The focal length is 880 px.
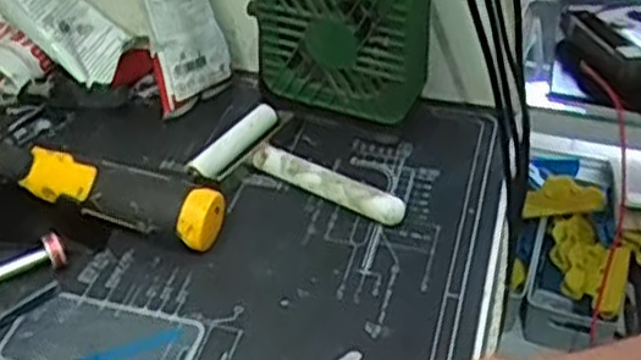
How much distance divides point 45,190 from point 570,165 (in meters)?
0.861

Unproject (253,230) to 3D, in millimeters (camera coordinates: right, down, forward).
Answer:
(-36, 27, 479)

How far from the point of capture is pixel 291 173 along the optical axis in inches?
19.52

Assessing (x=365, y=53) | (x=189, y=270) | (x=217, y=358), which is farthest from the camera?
(x=365, y=53)

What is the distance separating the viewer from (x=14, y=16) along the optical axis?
56.6 cm

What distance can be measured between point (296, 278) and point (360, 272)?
0.033 m

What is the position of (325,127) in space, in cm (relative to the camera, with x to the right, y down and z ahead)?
(0.3, -3.2, 53.4)

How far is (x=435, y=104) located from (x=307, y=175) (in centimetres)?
11.6

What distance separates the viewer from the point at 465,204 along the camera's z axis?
486 mm

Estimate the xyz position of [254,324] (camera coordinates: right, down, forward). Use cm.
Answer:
(-3.2, 7.0, 42.8)

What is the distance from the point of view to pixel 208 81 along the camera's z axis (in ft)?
1.816

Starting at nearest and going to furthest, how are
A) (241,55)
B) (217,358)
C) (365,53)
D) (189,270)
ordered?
(217,358) → (189,270) → (365,53) → (241,55)

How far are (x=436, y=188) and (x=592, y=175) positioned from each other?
791 mm

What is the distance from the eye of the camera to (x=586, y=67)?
873 millimetres

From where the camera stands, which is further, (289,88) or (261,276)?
(289,88)

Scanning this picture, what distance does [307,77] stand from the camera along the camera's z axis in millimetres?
528

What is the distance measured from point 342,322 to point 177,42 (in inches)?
8.17

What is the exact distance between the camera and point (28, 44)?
57.8cm

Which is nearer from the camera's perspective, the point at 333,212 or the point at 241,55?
the point at 333,212

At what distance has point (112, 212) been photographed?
46.2 cm

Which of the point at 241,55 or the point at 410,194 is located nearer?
the point at 410,194

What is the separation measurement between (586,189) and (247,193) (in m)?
0.688

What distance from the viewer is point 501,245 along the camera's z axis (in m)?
0.466
